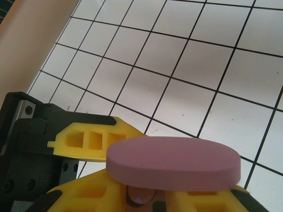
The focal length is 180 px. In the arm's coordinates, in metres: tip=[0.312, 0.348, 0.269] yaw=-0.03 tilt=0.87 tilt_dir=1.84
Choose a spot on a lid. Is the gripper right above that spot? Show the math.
Lid: at (173, 162)
Spot straight below the gripper: (191, 171)
Offset right in the picture ~ 0.020 m, ignoring height (the point only appears left of the landing spot because of the viewpoint)
Offset up in the picture ~ 0.004 m
Picture right, in the arm's axes = (cos(yaw), sin(yaw)) = (cos(-0.03), sin(-0.03)) = (1.000, -0.030)
Picture up, in the arm's axes = (-sin(yaw), cos(yaw)) = (0.030, 1.000)
Move = offset right * picture right + offset up * picture up = 0.020 * (1.000, -0.030) + 0.004 * (0.030, 1.000) = (0.020, 0.003) m
New position = tip + move = (0.312, 0.348) + (0.020, 0.003) = (0.332, 0.351) m
Length of the move = sqrt(0.020**2 + 0.003**2) = 0.02022 m
Lined up (within 0.02 m)? 0.02022 >= 0.02, so no
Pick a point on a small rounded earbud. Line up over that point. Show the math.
Small rounded earbud: at (139, 197)
Spot straight below the gripper: (191, 171)
Offset right in the picture ~ 0.003 m
Offset up in the picture ~ -0.010 m
Picture right, in the arm's axes = (cos(yaw), sin(yaw)) = (cos(-0.03), sin(-0.03)) = (1.000, -0.030)
Picture up, in the arm's axes = (-sin(yaw), cos(yaw)) = (0.030, 1.000)
Move = offset right * picture right + offset up * picture up = 0.003 * (1.000, -0.030) + (-0.010) * (0.030, 1.000) = (0.003, -0.010) m
New position = tip + move = (0.312, 0.348) + (0.003, -0.010) = (0.315, 0.338) m
Length of the move = sqrt(0.003**2 + (-0.010)**2) = 0.010 m
Already lined up (within 0.02 m)? 0.010 < 0.02, so yes
